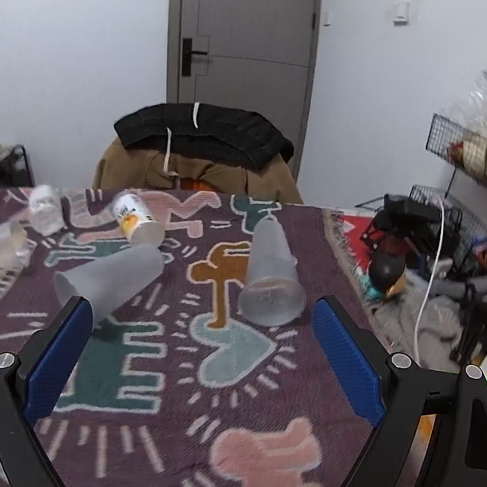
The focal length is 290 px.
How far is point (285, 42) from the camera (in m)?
1.472
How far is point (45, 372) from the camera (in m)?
0.070
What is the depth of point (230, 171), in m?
0.742
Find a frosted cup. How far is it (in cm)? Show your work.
Location: (107, 280)
Opposite edges: (103, 257), (119, 306)
Apparent span = sqrt((119 - 103)**2 + (306 - 257)**2) = 52 px
True span ~ 6.9 cm
Depth = focal length * true span / apparent span = 290 * 6.9 / 52 = 38.5 cm
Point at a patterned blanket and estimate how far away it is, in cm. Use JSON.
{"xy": [185, 405], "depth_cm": 27.4}
